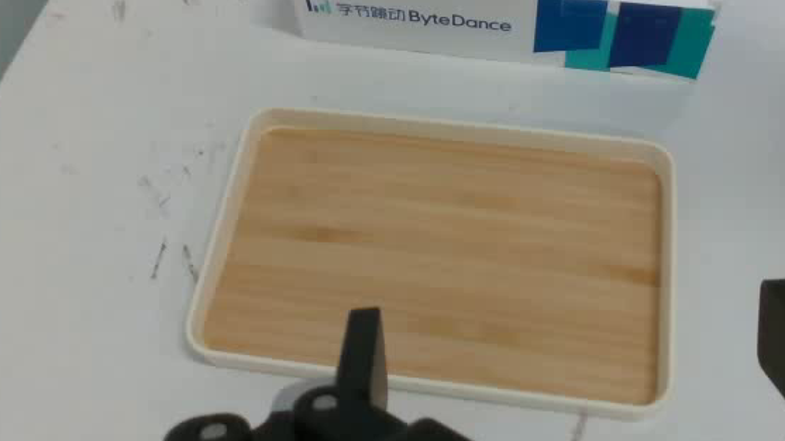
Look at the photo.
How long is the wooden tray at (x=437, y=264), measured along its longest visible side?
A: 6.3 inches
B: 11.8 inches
B
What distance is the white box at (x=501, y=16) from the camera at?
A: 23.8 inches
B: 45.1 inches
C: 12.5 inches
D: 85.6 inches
A
